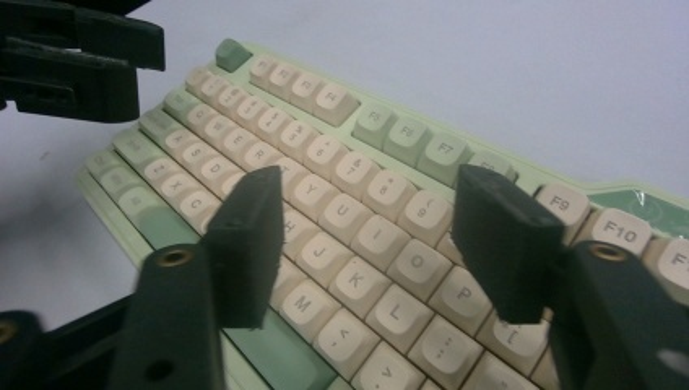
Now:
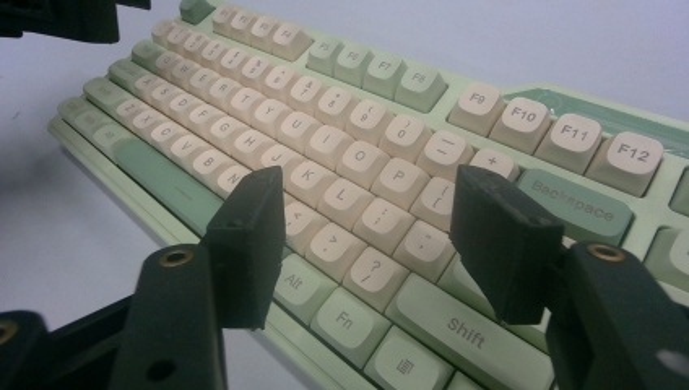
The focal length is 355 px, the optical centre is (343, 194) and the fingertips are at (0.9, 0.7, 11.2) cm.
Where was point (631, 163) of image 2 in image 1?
out of view
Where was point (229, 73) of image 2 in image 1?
[267, 138]
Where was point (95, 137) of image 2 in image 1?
[120, 202]
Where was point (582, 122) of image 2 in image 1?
out of view
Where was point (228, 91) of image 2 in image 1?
[265, 159]
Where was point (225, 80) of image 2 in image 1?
[262, 145]
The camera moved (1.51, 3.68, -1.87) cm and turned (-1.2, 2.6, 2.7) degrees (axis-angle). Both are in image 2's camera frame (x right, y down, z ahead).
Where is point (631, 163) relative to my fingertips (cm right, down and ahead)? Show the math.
Same point in image 1: out of view, so can't triangulate
Estimated depth ≈ 11.8 cm
Right of the camera = (x - centre x) · depth / focal length = (631 - 343) · 11.8 / 355 = 9.6 cm
Down from the camera = (y - centre y) · depth / focal length = (163 - 194) · 11.8 / 355 = -1.0 cm
Offset = (right, down, depth) - fingertips = (9.6, -1.0, 11.8) - (0.9, 0.7, 11.2) = (8.7, -1.7, 0.6) cm
Would the fingertips close on that exact spot? no
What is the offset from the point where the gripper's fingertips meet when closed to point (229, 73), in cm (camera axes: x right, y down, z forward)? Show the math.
Same point in image 1: (267, 138)
Lens distortion: small
Without the rotation = (267, 138) rotated by (1.2, -2.6, -2.7) degrees = (247, 134)
Parallax in y = 134 - 73 = 61 px
Pixels from centre = 134 - 194 = -60 px
Depth = (focal length · move down - pixels from centre · move ahead) / parallax = (355 · 3.68 - (-60) · (-1.87)) / 61 = (1306.4 - 112.2) / 61 = 1194.2 / 61 = 19.6 cm
Right of the camera = (x - centre x) · depth / focal length = (229 - 343) · 19.6 / 355 = -6.3 cm
Down from the camera = (y - centre y) · depth / focal length = (73 - 194) · 19.6 / 355 = -6.7 cm
Offset = (right, down, depth) - fingertips = (-6.3, -6.7, 19.6) - (0.9, 0.7, 11.2) = (-7.2, -7.4, 8.4) cm
Would the fingertips close on that exact spot? no
